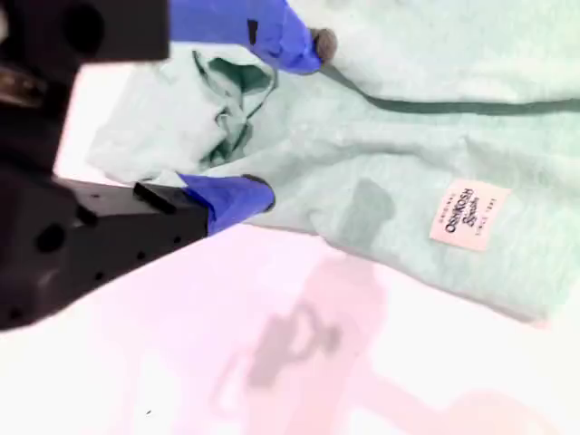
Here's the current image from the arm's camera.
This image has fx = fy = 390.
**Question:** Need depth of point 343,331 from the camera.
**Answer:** 6.7 in

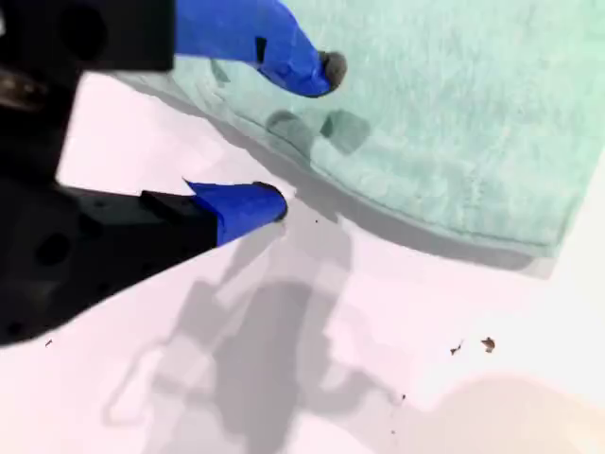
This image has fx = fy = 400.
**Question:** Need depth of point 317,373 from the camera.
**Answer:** 4.8 in

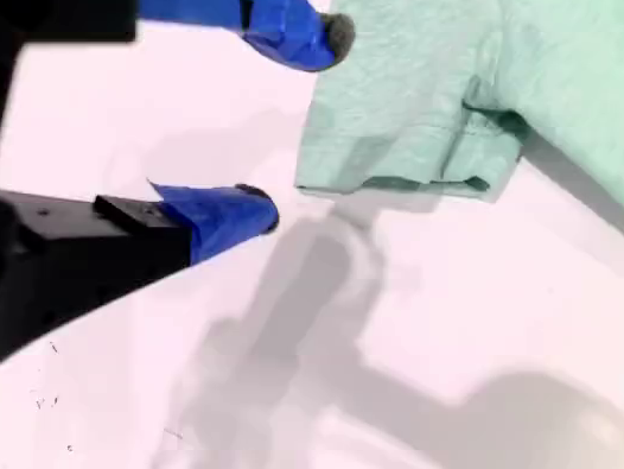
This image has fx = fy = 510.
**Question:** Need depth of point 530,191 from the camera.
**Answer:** 4.7 in

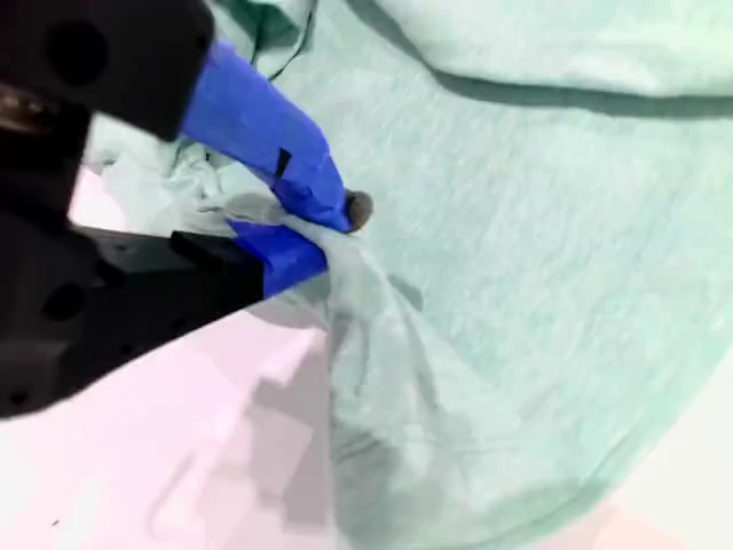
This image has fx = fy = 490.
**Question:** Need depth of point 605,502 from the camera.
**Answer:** 4.2 in

